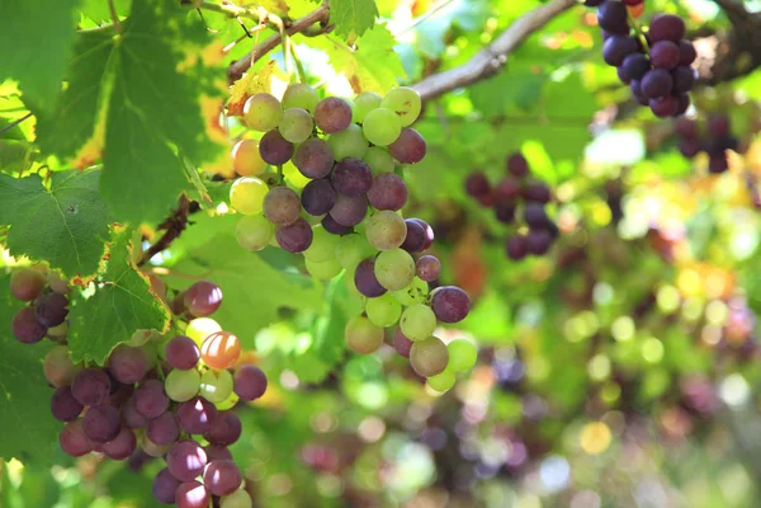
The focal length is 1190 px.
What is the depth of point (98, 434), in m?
0.58
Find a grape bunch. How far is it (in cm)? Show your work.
Pixel: (349, 213)
Edges: (268, 94), (453, 381)
Size in the image = sqrt((453 - 268)^2 + (381 - 94)^2) = 341 px
Real size ≈ 15.6 cm
Depth = focal length * real size / size in the image = 1190 * 15.6 / 341 = 54.4 cm
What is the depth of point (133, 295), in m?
0.57
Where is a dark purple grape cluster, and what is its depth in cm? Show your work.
Pixel: (518, 207)
Edges: (481, 172), (546, 253)
Size in the image = sqrt((546 - 481)^2 + (253 - 172)^2) = 104 px
Real size ≈ 9.2 cm
Depth = focal length * real size / size in the image = 1190 * 9.2 / 104 = 105.3 cm
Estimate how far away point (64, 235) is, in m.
0.55
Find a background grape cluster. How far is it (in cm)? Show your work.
Pixel: (150, 393)
Edges: (10, 288), (249, 497)
Size in the image = sqrt((249 - 10)^2 + (497 - 288)^2) = 317 px
Real size ≈ 15.8 cm
Depth = focal length * real size / size in the image = 1190 * 15.8 / 317 = 59.3 cm
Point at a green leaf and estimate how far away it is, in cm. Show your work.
Pixel: (114, 307)
Edges: (79, 361), (130, 234)
Size in the image = sqrt((130 - 79)^2 + (361 - 234)^2) = 137 px
Real size ≈ 6.6 cm
Depth = focal length * real size / size in the image = 1190 * 6.6 / 137 = 57.3 cm
